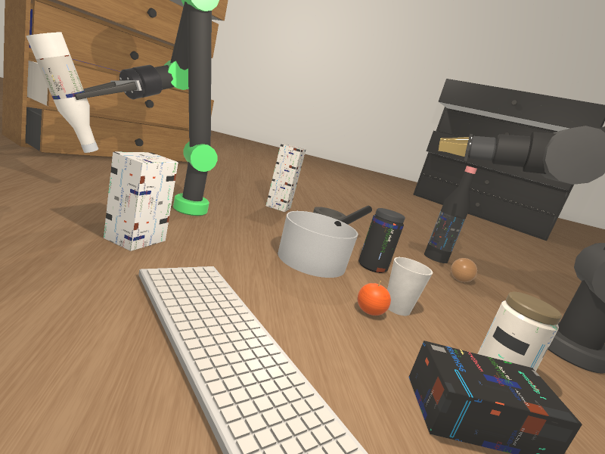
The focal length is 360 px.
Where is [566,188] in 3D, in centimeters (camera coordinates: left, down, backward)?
(-144.0, -20.9, -197.7)

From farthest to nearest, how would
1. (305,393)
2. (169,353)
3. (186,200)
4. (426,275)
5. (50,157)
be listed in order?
(50,157) > (186,200) > (426,275) > (169,353) > (305,393)

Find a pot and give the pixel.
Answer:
(318, 247)

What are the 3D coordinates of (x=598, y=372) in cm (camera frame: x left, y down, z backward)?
(-56.7, 27.9, -69.3)

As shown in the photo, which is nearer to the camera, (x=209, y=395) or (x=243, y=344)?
(x=209, y=395)

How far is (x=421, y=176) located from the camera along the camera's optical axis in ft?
8.22

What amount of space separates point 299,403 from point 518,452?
276mm

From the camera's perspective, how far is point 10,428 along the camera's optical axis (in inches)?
12.22

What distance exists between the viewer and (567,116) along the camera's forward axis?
1.86 metres

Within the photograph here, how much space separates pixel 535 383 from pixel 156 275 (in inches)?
22.26

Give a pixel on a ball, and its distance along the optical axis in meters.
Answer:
(463, 270), 0.969 meters

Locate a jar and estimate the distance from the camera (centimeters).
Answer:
(381, 240), 87.0 centimeters

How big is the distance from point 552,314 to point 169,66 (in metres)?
0.93

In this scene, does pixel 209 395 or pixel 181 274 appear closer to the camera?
pixel 209 395

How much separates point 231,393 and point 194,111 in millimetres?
687

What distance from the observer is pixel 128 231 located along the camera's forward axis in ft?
2.17

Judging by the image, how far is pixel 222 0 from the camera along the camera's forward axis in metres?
1.37

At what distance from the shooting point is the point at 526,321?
531 mm

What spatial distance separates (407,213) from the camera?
1.79m

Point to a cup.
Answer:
(407, 284)

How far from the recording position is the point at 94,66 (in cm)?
121.1
